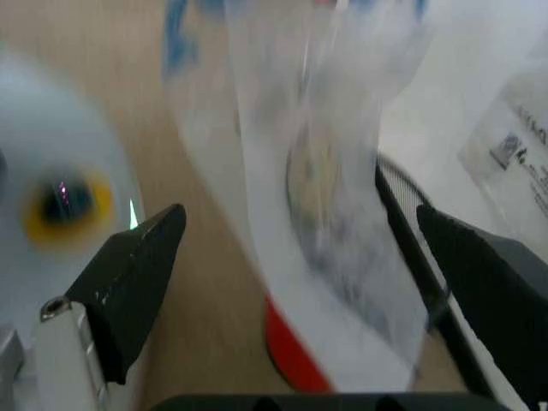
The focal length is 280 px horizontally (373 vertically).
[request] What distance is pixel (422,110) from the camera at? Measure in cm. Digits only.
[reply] 64.3
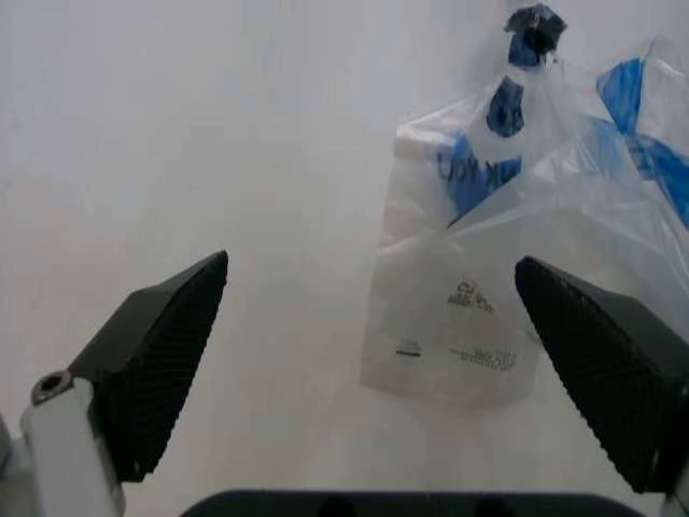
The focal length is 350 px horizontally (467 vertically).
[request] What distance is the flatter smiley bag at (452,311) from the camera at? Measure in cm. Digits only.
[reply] 49.2
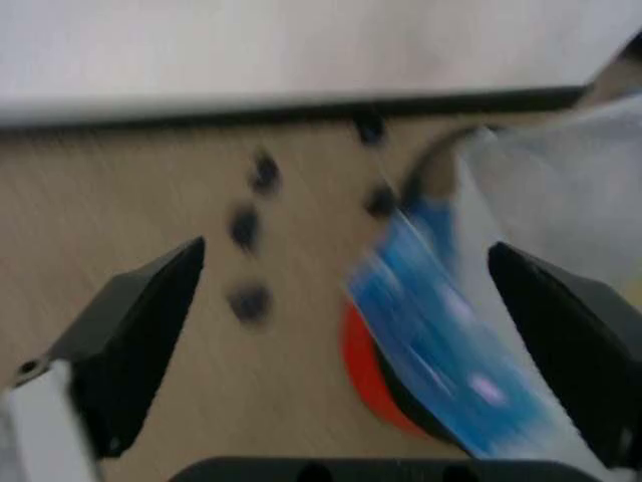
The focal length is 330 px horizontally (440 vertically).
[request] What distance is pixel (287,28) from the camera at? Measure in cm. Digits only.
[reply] 42.7
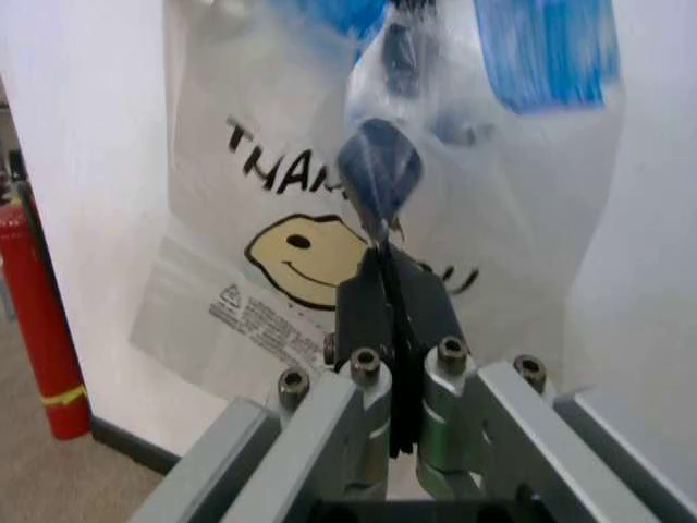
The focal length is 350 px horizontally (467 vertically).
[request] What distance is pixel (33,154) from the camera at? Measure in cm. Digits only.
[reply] 70.9
